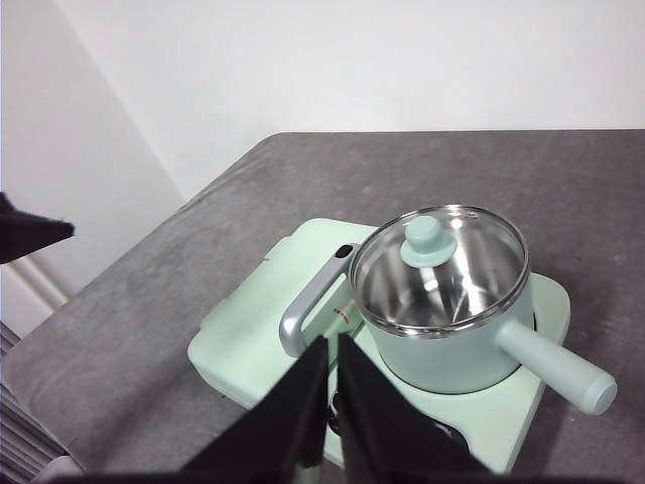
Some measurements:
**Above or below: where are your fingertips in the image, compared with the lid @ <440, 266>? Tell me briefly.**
In the image, the fingertips are below the lid @ <440, 266>.

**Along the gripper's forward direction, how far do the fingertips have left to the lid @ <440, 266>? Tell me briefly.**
26.8 cm from the fingertips.

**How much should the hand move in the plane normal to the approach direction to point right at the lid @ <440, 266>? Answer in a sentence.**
Shift 9.9 cm right and 9.7 cm down.

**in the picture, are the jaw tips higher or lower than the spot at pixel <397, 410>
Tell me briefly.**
The jaw tips are higher in the picture.

